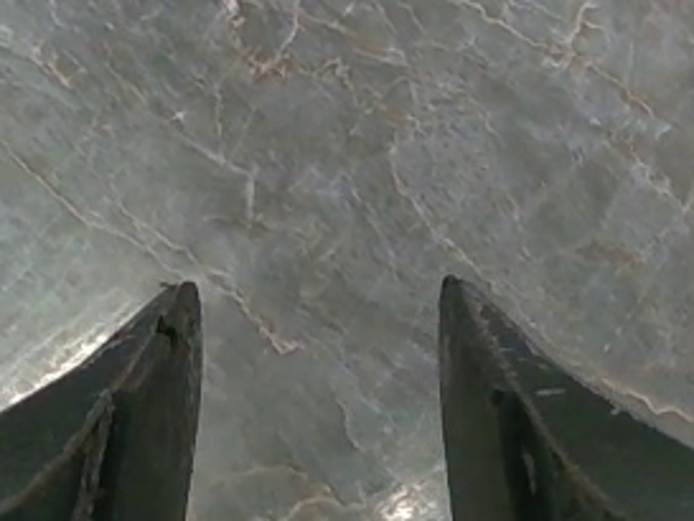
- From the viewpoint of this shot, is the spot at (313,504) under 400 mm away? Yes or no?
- yes
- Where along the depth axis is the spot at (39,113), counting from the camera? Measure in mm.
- approximately 247 mm
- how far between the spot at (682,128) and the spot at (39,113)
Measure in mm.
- approximately 193 mm
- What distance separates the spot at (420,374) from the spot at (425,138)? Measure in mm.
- approximately 73 mm
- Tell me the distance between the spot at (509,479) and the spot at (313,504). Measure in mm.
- approximately 223 mm
